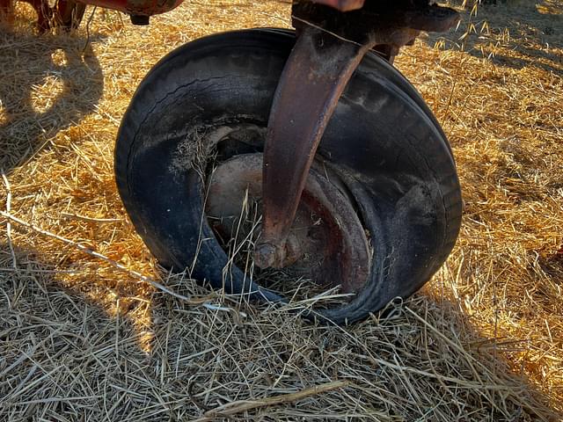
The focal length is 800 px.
camera to the wheel hub distance pls
Tell me briefly. Answer: Roughly 4.9 feet from the viewpoint.
